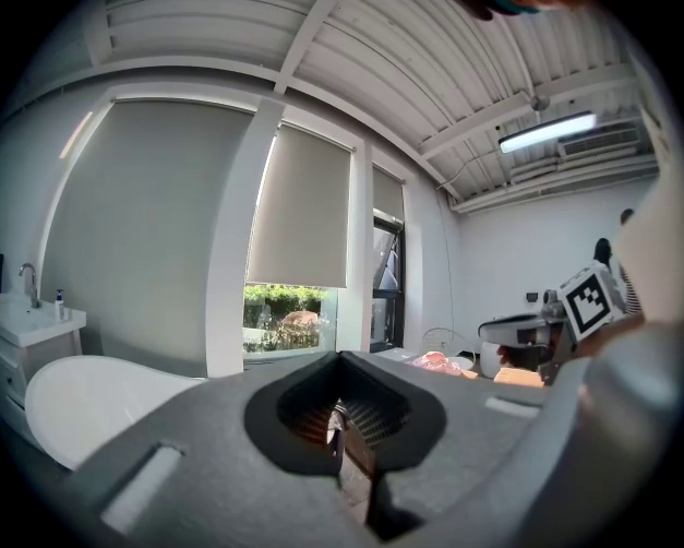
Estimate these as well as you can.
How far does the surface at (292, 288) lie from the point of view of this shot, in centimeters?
132.9
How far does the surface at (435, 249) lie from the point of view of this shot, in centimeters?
192.7
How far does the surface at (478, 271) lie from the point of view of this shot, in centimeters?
231.8
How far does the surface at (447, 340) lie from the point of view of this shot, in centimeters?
204.1
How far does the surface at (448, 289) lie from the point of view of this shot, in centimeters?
208.6
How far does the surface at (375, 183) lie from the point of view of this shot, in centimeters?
169.7
